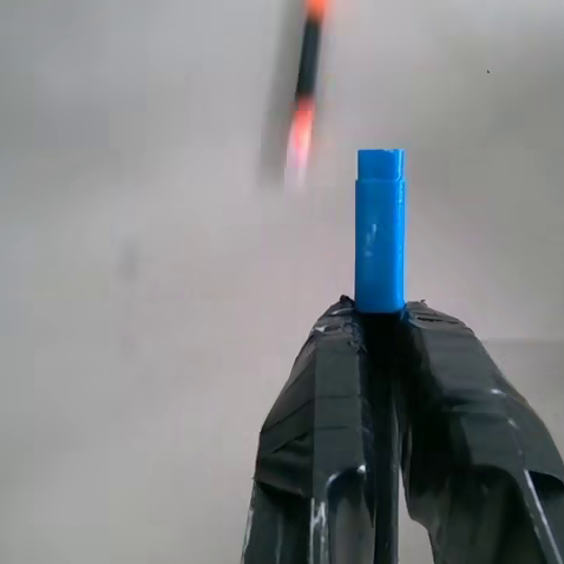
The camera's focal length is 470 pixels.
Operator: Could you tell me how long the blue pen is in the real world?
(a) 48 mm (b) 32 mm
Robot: b
